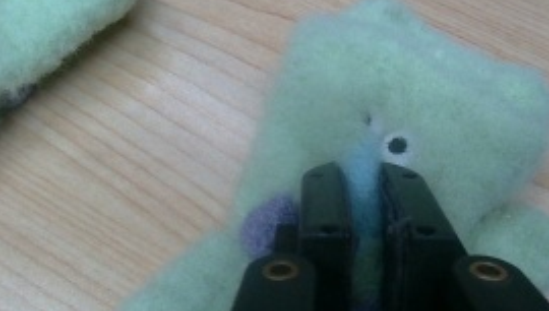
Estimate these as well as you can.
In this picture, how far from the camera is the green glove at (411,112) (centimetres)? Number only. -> 9
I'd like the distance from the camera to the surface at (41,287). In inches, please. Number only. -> 4
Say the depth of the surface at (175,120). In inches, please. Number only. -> 5
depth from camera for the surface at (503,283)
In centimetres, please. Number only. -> 6
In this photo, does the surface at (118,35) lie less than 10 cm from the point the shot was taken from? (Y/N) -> N.
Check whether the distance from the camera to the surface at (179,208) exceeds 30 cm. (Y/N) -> N.
